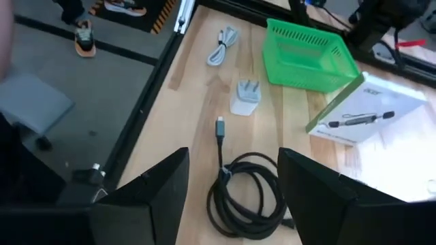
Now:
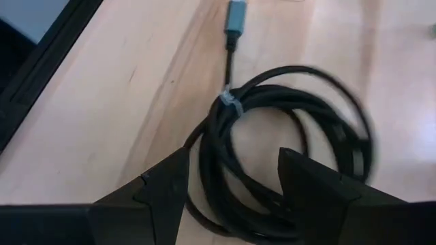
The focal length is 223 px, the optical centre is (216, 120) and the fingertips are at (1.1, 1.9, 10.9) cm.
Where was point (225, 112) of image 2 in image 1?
[225, 176]
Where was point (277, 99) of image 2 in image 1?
[247, 168]
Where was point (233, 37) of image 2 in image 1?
[220, 138]
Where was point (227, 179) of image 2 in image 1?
[230, 210]
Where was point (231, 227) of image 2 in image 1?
[236, 230]
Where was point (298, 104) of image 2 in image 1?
[255, 170]
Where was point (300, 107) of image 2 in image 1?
[256, 171]
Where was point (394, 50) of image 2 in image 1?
[291, 139]
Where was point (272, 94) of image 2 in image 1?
[244, 166]
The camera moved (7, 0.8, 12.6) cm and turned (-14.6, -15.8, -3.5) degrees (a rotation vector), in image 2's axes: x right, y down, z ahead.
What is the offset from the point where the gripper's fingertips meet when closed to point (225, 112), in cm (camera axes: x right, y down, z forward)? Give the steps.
Match in image 1: (225, 176)
Lens distortion: small
Corrected for the turn = (225, 176) rotated by (14.6, 15.8, 3.5) degrees = (286, 121)
Disparity in x = 286 - 225 = 61 px
Pixels from centre = 286 - 216 = 70 px
Depth = (focal length × move right - pixels from centre × move ahead) / disparity = (223 × 7 - 70 × 12.6) / 61 = (1561 - 882) / 61 = 679 / 61 = 11.1 cm
Right of the camera = (x - centre x) × depth / focal length = (225 - 216) × 11.1 / 223 = 0.4 cm
Down from the camera = (y - centre y) × depth / focal length = (112 - 120) × 11.1 / 223 = -0.4 cm
Offset = (right, down, depth) - fingertips = (0.4, -0.4, 11.1) - (1.1, 1.9, 10.9) = (-0.7, -2.3, 0.2) cm
If I closed now, would that point be between the fingertips? no
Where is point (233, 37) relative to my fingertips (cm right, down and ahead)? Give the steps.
Match in image 1: (220, 138)
Lens distortion: small
Corrected for the turn = (220, 138) rotated by (14.6, 15.8, 3.5) degrees = (285, 82)
Disparity in x = 285 - 233 = 52 px
Pixels from centre = 285 - 216 = 69 px
Depth = (focal length × move right - pixels from centre × move ahead) / disparity = (223 × 7 - 69 × 12.6) / 52 = (1561 - 869.4) / 52 = 691.6 / 52 = 13.3 cm
Right of the camera = (x - centre x) × depth / focal length = (233 - 216) × 13.3 / 223 = 1.0 cm
Down from the camera = (y - centre y) × depth / focal length = (37 - 120) × 13.3 / 223 = -5.0 cm
Offset = (right, down, depth) - fingertips = (1.0, -5.0, 13.3) - (1.1, 1.9, 10.9) = (-0.1, -6.9, 2.4) cm
If I closed now, would that point be between the fingertips? no
